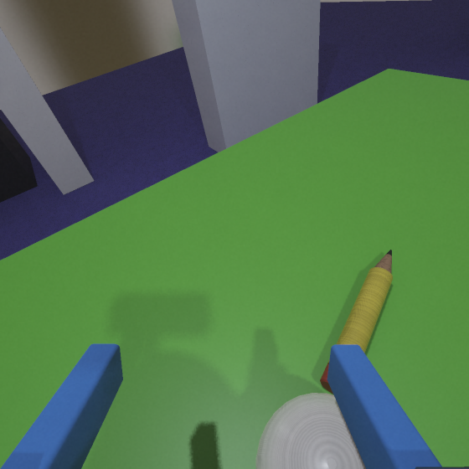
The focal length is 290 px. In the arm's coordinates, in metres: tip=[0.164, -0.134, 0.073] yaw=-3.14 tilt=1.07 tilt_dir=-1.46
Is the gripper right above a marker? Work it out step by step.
Marker: pixel (365, 309)
Going straight down, the gripper lands at: (254, 421)
Offset right in the picture ≈ 0.085 m
Offset up in the picture ≈ 0.061 m
Picture right, in the arm's axes = (cos(yaw), sin(yaw)) = (cos(-3.14), sin(-3.14)) = (-1.000, -0.002)
Picture up, in the arm's axes = (-sin(yaw), cos(yaw)) = (0.002, -1.000)
Move = offset right × picture right + offset up × picture up = 0.085 × (-1.000, -0.002) + 0.061 × (0.002, -1.000) = (-0.085, -0.061) m
Goal = tip + move = (0.164, -0.134) + (-0.085, -0.061) = (0.079, -0.195) m
Length of the move = √((-0.085)² + (-0.061)²) = 0.105 m
Lined up (within 0.02 m)? 0.105 ≥ 0.02, so no
